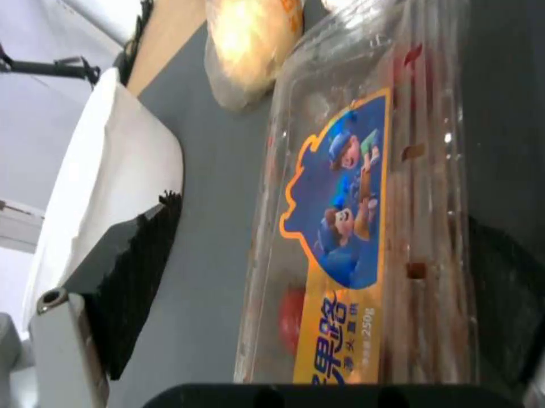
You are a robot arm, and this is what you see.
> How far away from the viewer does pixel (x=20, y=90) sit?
35.3 inches
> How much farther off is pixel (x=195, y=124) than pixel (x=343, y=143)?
7.4 inches
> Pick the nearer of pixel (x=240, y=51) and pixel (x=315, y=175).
pixel (x=315, y=175)
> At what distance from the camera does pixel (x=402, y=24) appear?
5.0 inches
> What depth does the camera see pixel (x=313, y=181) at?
5.3 inches
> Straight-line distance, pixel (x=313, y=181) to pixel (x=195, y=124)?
8.6 inches
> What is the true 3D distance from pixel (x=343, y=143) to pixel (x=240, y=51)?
4.6 inches
